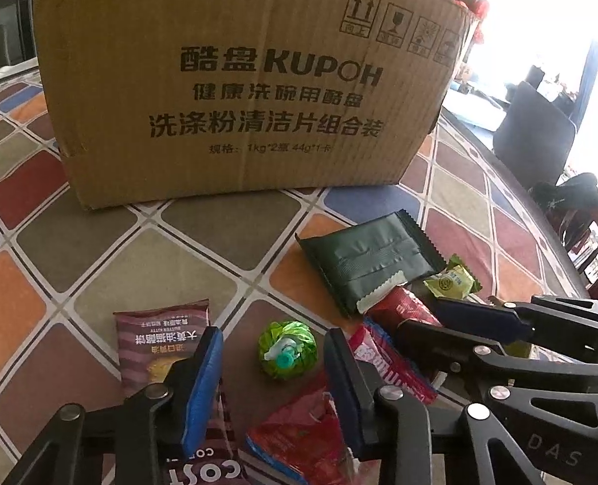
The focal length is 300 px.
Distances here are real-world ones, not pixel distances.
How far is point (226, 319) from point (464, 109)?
9.503ft

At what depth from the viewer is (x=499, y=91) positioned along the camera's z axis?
2530mm

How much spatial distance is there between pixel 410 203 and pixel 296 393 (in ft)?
0.554

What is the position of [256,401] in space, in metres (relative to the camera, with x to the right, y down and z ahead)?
(-0.017, 0.067, 0.114)

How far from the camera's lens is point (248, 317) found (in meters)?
0.138

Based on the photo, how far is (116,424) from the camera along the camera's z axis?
0.058 metres

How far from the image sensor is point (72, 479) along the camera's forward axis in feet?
0.115

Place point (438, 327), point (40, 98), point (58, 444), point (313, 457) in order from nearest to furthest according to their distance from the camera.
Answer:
point (58, 444) < point (313, 457) < point (438, 327) < point (40, 98)

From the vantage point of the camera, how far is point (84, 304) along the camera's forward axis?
0.119 metres

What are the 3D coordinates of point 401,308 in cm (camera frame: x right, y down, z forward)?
(5.1, 3.2, 14.1)

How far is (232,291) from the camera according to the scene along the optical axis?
0.145 m

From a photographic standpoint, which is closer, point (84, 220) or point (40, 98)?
point (84, 220)

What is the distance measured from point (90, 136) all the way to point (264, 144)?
92 mm

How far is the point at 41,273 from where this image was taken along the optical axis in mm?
121

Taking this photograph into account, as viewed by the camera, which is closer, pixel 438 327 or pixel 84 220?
pixel 438 327

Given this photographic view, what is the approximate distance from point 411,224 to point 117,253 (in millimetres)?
182

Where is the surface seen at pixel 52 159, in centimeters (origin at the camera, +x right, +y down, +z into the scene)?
(-19.3, -7.1, 17.4)

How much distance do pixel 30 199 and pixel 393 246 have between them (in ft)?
0.812

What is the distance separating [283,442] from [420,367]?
0.075m

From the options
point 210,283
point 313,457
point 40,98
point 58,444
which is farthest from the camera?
point 40,98

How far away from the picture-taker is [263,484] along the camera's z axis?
0.092 m

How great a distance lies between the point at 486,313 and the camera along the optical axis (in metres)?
0.130
